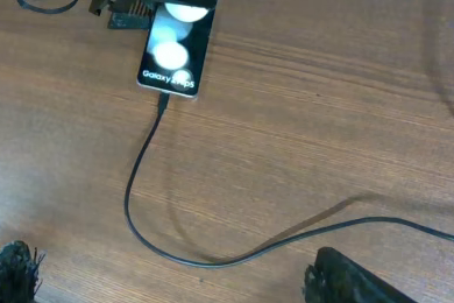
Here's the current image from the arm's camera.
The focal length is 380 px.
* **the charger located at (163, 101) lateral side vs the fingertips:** Left.
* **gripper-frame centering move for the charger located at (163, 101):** Left: 0.6 inches, down: 3.4 inches.
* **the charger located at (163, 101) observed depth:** 17.3 inches.
